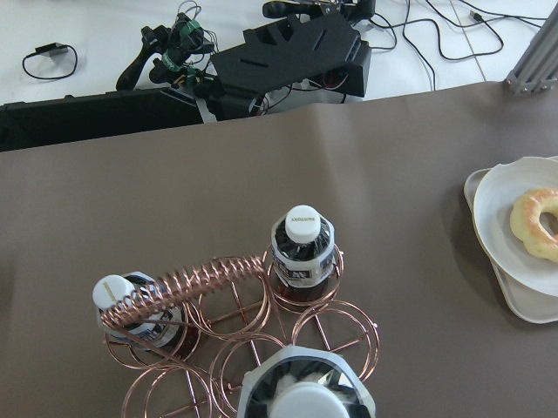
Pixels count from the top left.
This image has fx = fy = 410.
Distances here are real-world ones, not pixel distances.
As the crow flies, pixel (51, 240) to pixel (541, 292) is 69.0 centimetres.
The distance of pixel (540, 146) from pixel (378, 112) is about 25.3 centimetres.
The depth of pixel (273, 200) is 61.7 centimetres.
